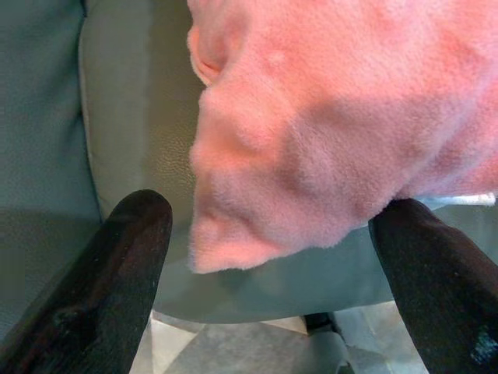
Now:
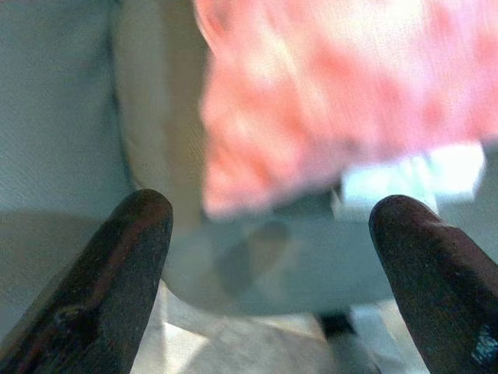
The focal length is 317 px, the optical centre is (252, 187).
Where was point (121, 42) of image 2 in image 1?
[92, 54]
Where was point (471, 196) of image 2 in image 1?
hidden
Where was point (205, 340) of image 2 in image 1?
[191, 335]
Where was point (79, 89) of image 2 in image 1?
[49, 103]
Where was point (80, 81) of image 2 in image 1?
[50, 95]
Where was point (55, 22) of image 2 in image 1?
[23, 37]
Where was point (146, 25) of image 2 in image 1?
[116, 38]
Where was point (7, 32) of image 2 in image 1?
out of view
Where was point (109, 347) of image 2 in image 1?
on the gripper
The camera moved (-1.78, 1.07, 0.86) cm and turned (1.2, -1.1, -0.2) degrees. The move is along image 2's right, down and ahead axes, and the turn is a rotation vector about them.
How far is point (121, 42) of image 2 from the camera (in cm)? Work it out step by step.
Match in image 1: (92, 54)
Lens distortion: small
Corrected for the turn = (92, 54) rotated by (-1.2, 1.1, 0.2) degrees = (101, 62)
Disparity in x = 101 - 121 = -20 px
Pixels from centre = 101 - 252 = -151 px
Depth = (focal length · move right - pixels from centre · move ahead) / disparity = (317 · (-1.78) - (-151) · 0.86) / (-20) = (-564.26 - (-129.86)) / (-20) = -434.4 / (-20) = 21.7 cm
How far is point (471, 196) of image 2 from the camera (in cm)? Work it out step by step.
Match in image 1: hidden, so can't triangulate
Depth by eye ≈ 17.2 cm
